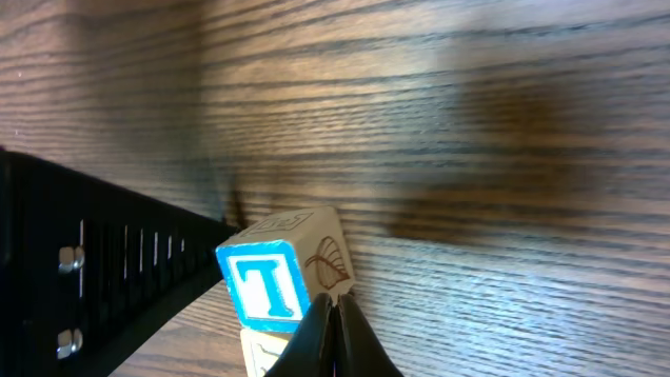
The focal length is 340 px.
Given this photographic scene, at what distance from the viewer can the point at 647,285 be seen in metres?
0.09

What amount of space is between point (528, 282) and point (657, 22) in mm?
70

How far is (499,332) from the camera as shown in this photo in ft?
0.36

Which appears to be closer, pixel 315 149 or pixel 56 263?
pixel 56 263

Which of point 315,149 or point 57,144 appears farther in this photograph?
point 57,144

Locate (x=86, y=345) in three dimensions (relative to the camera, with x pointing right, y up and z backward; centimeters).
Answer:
(-6.4, -4.1, -8.7)

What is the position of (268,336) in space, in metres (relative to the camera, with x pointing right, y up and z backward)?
(-0.021, -0.047, -0.109)

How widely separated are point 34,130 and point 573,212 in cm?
25.9

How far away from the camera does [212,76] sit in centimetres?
12.8

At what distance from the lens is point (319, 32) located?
10.6cm

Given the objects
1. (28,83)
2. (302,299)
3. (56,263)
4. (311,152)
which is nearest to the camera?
(56,263)

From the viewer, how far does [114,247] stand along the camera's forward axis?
0.303ft

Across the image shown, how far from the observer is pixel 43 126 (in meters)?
0.19

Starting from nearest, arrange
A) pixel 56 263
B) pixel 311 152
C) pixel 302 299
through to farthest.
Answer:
pixel 56 263 → pixel 302 299 → pixel 311 152

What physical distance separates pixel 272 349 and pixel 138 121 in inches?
4.53

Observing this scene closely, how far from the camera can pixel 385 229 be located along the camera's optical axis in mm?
115

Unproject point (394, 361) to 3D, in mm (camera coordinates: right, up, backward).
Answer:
(23, -66, -129)

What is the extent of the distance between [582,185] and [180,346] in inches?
7.92

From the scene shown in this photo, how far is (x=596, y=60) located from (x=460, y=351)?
9.5cm

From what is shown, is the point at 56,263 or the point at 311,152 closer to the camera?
the point at 56,263

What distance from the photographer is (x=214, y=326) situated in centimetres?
17.1

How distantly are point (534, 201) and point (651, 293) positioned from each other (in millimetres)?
36

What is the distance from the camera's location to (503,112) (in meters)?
0.09
